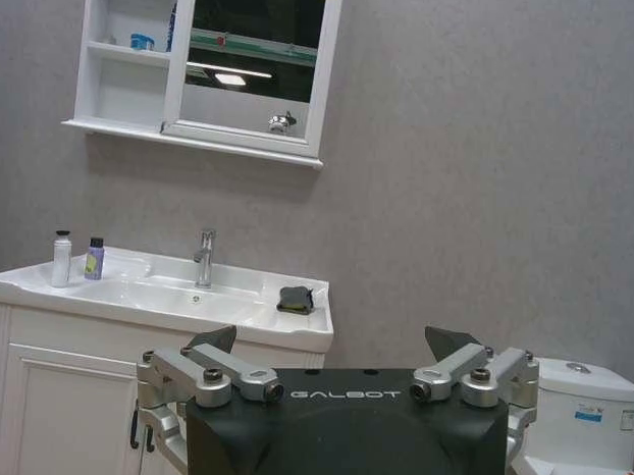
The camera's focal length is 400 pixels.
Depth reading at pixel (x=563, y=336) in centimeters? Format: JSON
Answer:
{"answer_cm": 84.4}
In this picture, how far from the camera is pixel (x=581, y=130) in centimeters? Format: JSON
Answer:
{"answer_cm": 80.2}
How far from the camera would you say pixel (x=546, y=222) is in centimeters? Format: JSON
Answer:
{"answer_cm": 82.0}
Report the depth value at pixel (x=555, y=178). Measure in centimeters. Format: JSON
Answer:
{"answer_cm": 81.1}
